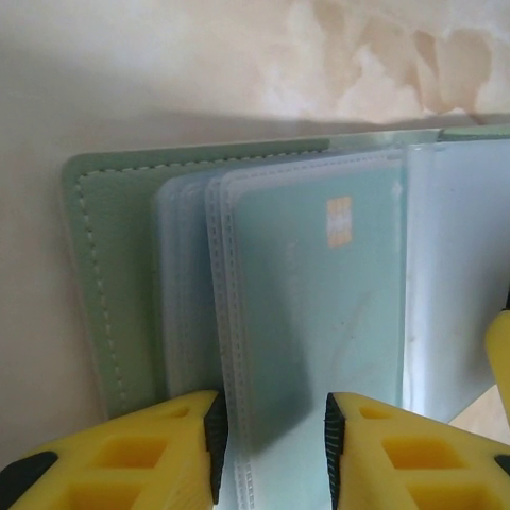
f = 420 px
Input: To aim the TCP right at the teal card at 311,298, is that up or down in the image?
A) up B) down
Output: A
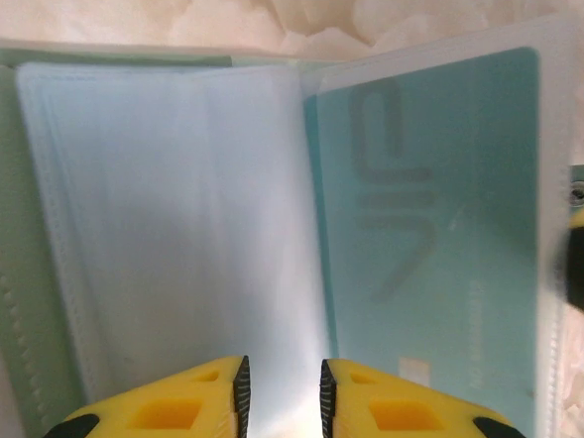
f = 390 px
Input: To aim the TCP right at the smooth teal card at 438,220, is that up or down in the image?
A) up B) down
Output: A
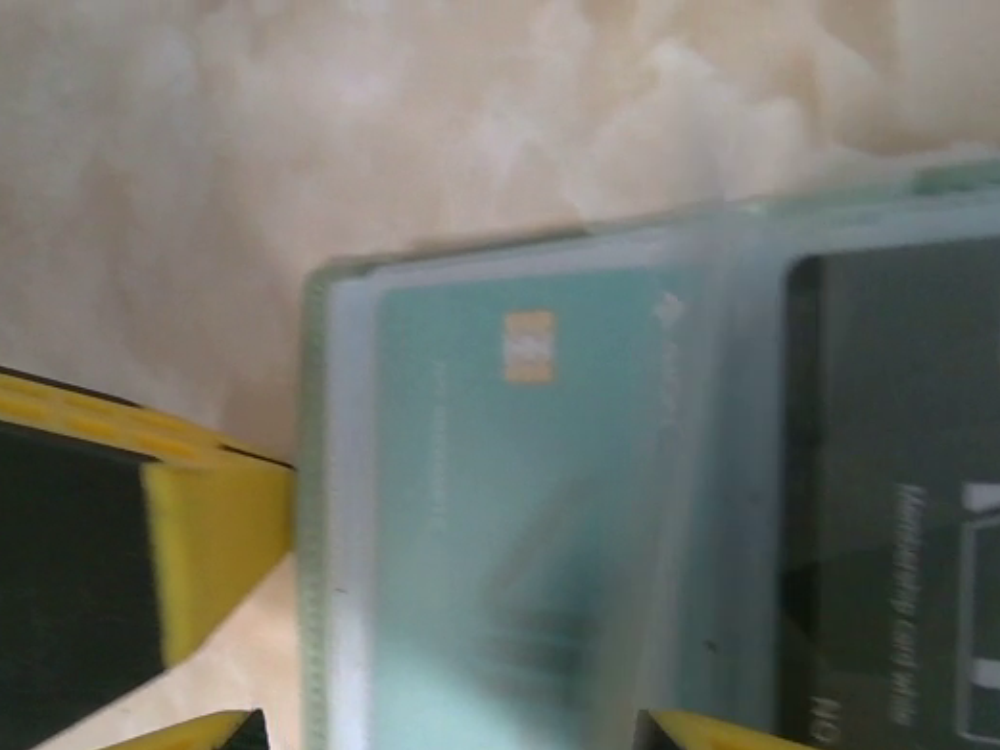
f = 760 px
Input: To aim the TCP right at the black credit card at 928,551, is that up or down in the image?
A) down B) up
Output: B
